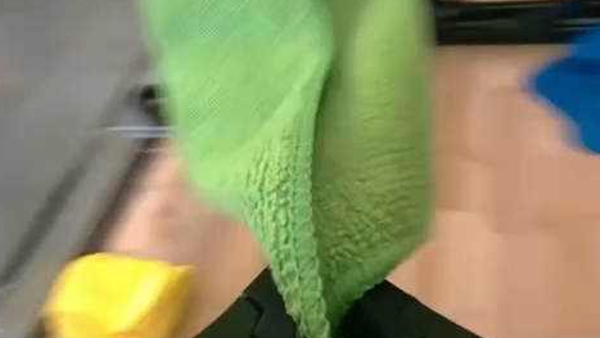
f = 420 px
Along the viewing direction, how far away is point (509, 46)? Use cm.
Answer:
58.8
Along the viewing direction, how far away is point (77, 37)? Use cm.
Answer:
261.6
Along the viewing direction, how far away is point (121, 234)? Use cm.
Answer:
52.3
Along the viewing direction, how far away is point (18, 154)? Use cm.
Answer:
209.8
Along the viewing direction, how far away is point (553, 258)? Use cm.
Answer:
40.4
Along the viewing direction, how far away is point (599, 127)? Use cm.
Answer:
47.6
